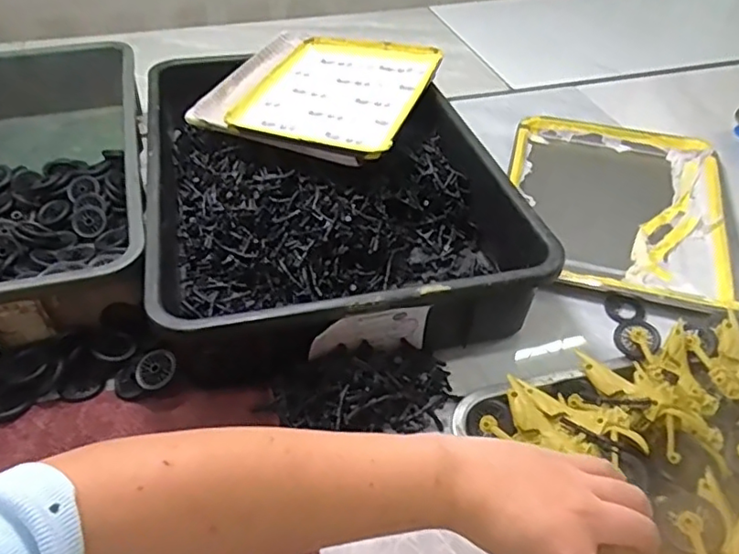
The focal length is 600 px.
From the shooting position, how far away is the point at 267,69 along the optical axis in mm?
809

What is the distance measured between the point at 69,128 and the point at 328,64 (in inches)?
16.25

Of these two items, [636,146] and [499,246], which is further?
[636,146]

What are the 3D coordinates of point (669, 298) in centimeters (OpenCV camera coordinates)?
(30.8, 2.2, 62.2)

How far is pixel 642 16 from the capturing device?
1.46 metres

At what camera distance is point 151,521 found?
277 mm

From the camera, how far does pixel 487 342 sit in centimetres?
58.3

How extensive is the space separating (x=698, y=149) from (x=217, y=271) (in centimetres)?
67.1

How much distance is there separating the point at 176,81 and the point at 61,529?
701 mm

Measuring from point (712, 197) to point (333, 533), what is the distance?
2.206ft

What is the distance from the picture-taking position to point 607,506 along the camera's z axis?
350mm

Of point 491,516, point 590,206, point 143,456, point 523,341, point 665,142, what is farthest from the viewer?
point 665,142

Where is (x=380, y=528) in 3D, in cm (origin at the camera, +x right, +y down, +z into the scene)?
(0.6, 13.9, 33.0)

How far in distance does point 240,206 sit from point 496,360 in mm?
320

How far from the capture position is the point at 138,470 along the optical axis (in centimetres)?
28.1

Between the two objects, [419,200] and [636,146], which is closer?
[419,200]

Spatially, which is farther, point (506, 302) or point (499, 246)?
point (499, 246)

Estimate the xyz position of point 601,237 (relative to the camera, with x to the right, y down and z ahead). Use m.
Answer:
(0.277, -0.048, 0.723)

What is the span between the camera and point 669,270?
0.67 metres

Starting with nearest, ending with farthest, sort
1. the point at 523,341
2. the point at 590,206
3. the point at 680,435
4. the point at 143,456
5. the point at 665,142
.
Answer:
the point at 143,456 → the point at 680,435 → the point at 523,341 → the point at 590,206 → the point at 665,142

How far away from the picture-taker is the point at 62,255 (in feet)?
2.06

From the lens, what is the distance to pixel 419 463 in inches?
13.36

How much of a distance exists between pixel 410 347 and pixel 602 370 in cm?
16.4
